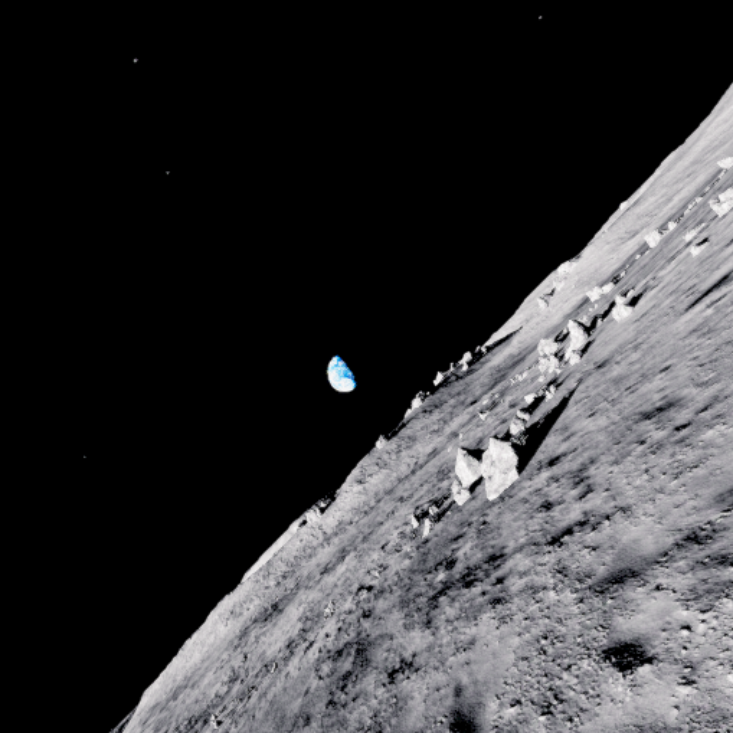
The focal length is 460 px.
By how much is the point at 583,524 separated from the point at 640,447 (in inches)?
65.3

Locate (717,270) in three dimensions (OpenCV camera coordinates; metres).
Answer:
(9.02, -2.42, 12.06)

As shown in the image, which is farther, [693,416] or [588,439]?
[588,439]

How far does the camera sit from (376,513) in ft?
155

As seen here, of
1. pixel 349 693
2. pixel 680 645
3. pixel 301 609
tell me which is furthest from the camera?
pixel 301 609

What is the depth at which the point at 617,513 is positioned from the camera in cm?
625

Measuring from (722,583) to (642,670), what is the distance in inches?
38.3

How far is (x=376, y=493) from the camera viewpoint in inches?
2716

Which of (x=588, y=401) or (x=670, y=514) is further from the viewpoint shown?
(x=588, y=401)

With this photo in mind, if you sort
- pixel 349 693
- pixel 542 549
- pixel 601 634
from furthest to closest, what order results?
pixel 349 693 → pixel 542 549 → pixel 601 634

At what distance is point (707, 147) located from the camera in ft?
228

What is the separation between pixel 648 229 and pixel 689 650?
244 feet

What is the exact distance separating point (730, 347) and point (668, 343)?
11.0ft

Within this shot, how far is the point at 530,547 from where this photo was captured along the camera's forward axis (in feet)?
25.7

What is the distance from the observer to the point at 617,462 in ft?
25.1

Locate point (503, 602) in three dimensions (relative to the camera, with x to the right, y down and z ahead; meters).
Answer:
(2.13, 3.68, 6.98)

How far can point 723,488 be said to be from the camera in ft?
15.6

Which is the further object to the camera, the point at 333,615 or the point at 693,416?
the point at 333,615

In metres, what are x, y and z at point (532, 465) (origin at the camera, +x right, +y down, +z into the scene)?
(4.52, 2.75, 12.47)

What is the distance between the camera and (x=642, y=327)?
47.5 ft

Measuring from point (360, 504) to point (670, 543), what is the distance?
7171cm

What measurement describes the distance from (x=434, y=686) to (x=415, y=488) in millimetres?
31105

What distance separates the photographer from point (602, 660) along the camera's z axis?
4170 mm
